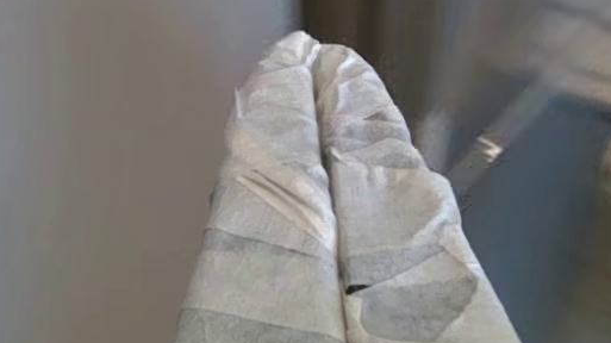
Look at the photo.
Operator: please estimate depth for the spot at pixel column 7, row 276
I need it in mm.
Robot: 397 mm
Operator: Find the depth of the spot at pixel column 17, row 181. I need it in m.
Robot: 0.370 m
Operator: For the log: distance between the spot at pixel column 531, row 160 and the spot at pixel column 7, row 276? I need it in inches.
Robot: 21.2 in
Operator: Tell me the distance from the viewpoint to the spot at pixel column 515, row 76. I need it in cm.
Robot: 62.5 cm
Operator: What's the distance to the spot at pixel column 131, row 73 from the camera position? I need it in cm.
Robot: 39.9 cm
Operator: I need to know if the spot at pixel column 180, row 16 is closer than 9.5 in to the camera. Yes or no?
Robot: no
